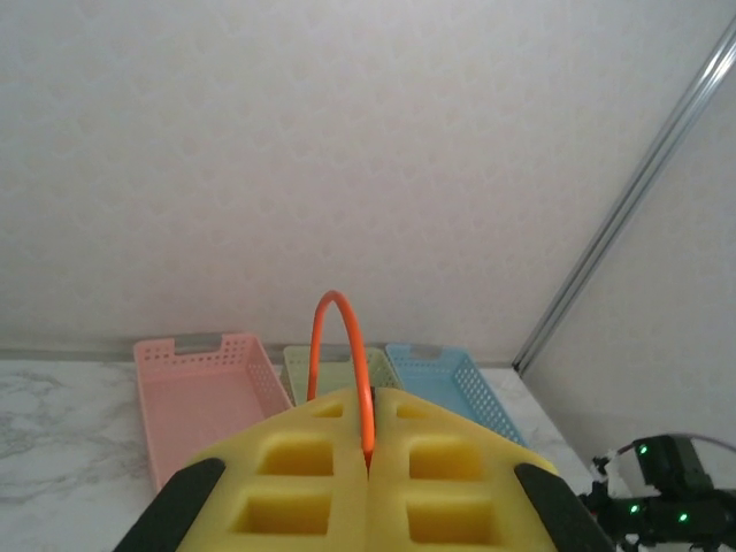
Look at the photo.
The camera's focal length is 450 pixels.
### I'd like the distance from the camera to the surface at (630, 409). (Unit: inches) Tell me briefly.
The surface at (630, 409) is at a depth of 37.0 in.

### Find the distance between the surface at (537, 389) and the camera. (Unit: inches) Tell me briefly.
The surface at (537, 389) is at a depth of 45.8 in.

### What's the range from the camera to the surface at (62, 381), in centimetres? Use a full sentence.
Measured from the camera, the surface at (62, 381) is 71.7 cm away.

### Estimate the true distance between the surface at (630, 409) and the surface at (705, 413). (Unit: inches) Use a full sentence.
In the real scene, the surface at (630, 409) and the surface at (705, 413) are separated by 5.7 in, point to point.

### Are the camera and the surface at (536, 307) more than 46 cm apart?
yes

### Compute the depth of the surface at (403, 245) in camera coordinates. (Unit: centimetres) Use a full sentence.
The surface at (403, 245) has a depth from the camera of 86.1 cm.

